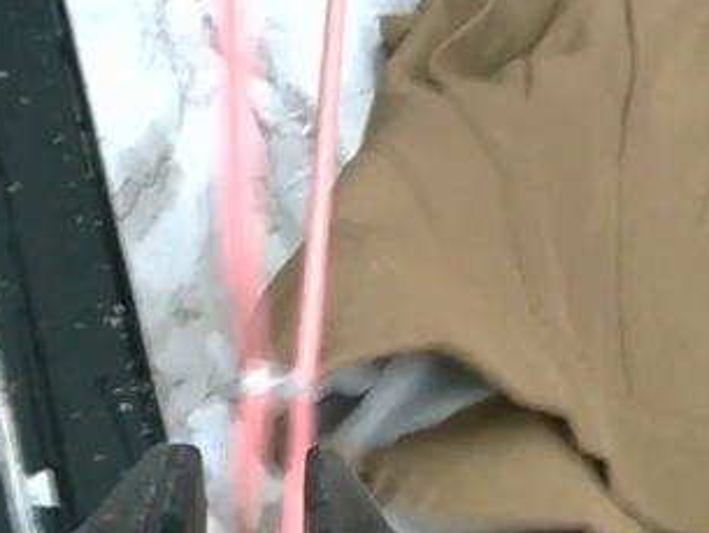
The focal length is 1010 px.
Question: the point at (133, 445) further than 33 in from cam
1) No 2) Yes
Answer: 1) No

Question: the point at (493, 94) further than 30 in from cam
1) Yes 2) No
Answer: 2) No

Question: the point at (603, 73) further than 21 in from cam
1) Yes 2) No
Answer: 2) No

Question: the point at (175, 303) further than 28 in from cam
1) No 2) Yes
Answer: 1) No

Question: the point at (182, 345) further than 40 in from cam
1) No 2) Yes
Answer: 1) No

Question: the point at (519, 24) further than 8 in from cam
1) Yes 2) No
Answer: 1) Yes

